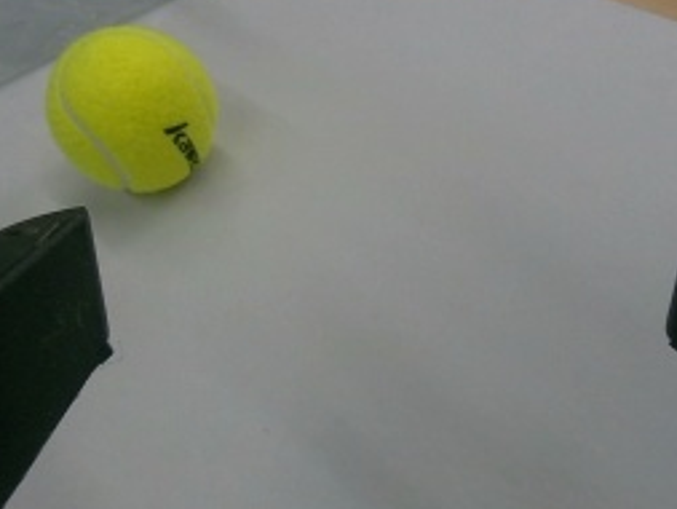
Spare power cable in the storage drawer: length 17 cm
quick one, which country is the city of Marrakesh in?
Marrakesh is in Morocco.
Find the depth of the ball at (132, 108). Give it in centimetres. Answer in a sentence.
Measured from the camera, the ball at (132, 108) is 21.1 centimetres away.
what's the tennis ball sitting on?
It's on a plain light grey surface.
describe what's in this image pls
A yellow-green tennis ball with black lettering rests on a plain light grey surface, with dark gripper fingers at the left and right edges.
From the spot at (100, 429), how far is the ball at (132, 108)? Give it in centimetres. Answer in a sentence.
In the real scene, the spot at (100, 429) and the ball at (132, 108) are separated by 11.2 centimetres, point to point.
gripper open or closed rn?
Open.
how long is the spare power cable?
The spare power cable is 17 cm long.
